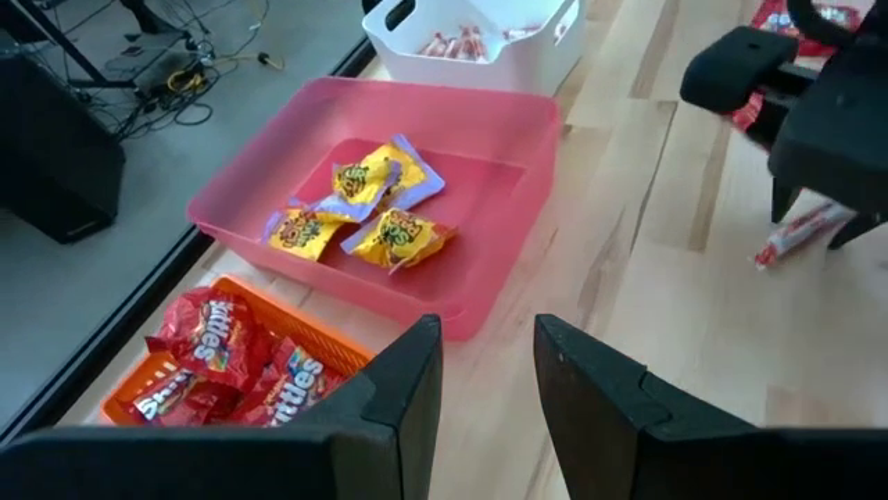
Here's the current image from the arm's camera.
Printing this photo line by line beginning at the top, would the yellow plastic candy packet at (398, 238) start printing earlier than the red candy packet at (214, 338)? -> yes
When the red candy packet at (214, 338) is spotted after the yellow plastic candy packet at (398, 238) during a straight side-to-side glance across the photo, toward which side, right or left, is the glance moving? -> left
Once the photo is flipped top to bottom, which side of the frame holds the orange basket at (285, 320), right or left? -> left
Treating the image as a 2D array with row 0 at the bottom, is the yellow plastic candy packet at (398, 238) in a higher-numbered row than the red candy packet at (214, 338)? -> yes
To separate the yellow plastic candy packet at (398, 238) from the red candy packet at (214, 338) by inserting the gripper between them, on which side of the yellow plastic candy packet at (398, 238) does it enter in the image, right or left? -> left
